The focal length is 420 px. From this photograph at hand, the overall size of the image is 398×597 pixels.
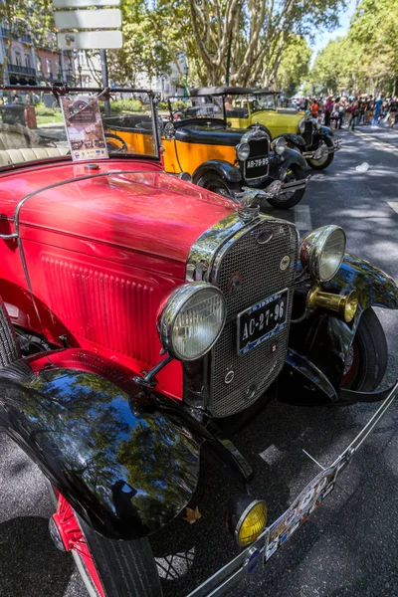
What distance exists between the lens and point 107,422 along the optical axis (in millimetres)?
1311

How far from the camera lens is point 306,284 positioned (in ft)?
6.95

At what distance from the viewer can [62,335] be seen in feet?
7.32

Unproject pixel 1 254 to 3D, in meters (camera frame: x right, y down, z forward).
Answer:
(-1.12, -0.25, 2.36)

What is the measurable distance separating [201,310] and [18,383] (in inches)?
28.7

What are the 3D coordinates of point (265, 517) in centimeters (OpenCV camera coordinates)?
(22, 74, 140)

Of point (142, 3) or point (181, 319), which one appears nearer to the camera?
point (181, 319)

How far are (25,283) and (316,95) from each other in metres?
89.7

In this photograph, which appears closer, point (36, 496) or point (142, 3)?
point (36, 496)

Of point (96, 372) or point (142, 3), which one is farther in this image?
point (142, 3)

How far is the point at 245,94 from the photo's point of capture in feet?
28.2

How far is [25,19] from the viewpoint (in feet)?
62.2

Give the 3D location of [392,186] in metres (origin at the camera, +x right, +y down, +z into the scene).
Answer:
(3.84, -2.22, 8.25)

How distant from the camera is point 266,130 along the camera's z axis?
780 centimetres

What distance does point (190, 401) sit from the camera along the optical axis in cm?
176

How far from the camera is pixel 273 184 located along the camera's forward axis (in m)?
5.59

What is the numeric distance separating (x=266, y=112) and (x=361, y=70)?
3825cm

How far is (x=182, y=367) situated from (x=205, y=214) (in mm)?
685

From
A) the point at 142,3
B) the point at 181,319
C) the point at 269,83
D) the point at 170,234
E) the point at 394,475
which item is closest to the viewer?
the point at 181,319

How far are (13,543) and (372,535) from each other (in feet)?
5.06

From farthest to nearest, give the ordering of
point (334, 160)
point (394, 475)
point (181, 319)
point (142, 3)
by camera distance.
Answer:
point (142, 3)
point (334, 160)
point (394, 475)
point (181, 319)

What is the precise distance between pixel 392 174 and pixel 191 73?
1267 inches

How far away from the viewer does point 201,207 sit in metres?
1.98
